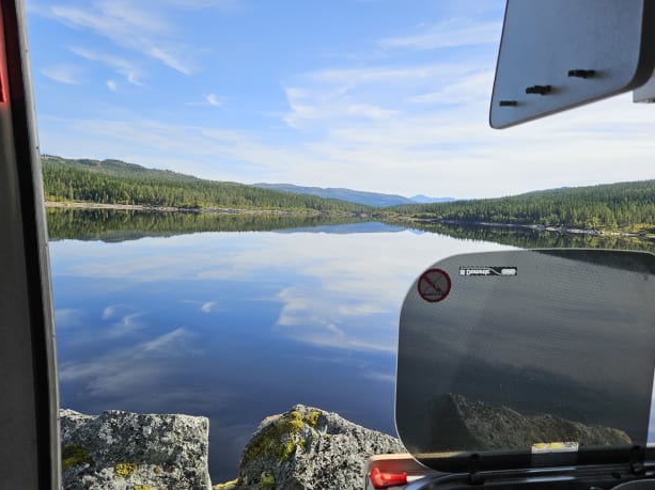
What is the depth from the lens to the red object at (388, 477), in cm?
82.2
